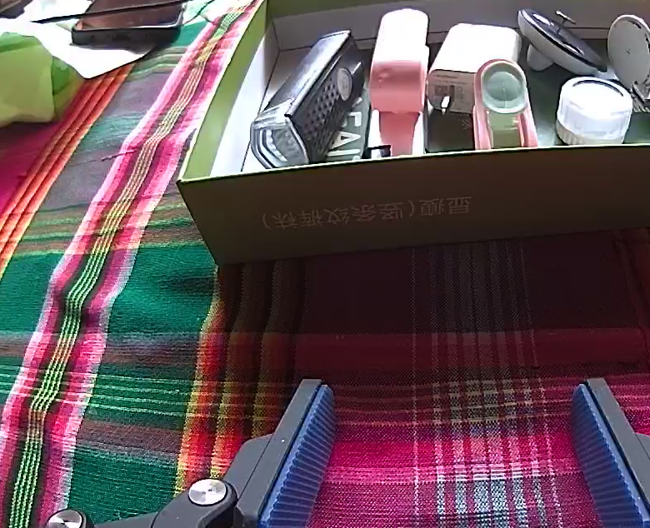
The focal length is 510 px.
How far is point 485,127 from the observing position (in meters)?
0.15

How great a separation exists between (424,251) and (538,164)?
0.145ft

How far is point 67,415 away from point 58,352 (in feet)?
0.09

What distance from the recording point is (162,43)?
0.30 meters

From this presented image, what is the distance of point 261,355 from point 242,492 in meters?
0.06

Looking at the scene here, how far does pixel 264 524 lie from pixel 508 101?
13.5 cm

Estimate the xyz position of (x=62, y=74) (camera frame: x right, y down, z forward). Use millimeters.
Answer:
(-161, -107, 262)

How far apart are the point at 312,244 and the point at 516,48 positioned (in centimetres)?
11.8

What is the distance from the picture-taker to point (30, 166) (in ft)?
0.81

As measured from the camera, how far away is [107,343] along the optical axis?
0.16 metres

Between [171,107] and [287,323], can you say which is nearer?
[287,323]

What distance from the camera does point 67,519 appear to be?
0.237 feet

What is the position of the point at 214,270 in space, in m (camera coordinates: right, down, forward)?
(-0.037, 0.002, 0.167)

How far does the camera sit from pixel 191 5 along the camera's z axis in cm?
34.8

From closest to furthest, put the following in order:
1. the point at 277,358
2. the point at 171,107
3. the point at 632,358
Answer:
the point at 632,358 → the point at 277,358 → the point at 171,107

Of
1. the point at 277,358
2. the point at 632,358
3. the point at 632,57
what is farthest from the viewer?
the point at 632,57

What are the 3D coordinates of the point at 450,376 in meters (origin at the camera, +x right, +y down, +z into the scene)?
(0.032, 0.029, 0.127)

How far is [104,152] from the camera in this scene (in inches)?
9.18

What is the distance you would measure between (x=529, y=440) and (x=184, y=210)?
0.470 feet

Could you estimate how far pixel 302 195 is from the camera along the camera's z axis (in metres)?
0.14

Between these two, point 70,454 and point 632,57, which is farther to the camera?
point 632,57

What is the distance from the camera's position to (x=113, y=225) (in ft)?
0.64
